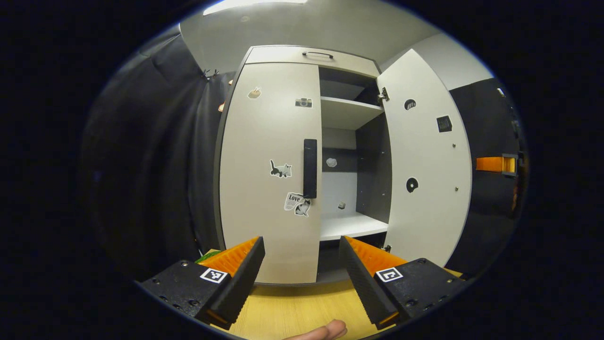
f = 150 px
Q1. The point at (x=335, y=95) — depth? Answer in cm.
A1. 61.0 centimeters

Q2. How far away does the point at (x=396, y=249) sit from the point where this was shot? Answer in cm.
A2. 33.2 centimeters

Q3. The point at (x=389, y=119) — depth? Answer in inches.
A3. 15.7 inches

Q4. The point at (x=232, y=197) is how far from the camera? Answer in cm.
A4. 33.2 centimeters

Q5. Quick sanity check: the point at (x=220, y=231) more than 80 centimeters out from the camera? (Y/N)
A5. N

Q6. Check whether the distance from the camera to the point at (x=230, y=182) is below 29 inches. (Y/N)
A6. Y

